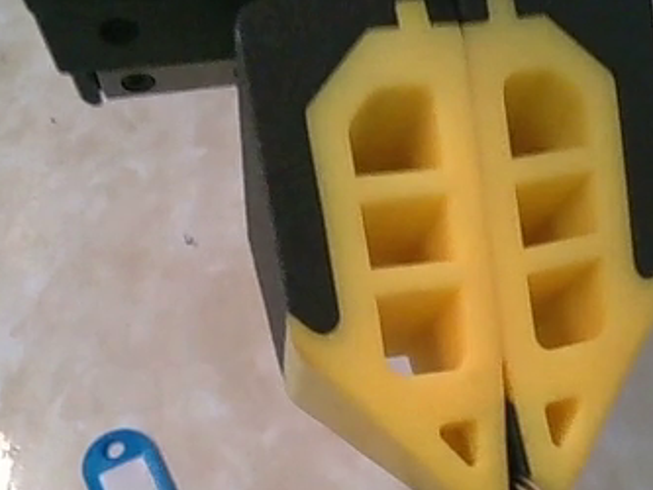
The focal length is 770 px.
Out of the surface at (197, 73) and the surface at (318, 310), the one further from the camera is the surface at (197, 73).
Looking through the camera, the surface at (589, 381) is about 9 centimeters away.
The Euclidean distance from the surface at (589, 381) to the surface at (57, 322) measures 21 centimeters.
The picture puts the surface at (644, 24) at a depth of 10 centimeters.
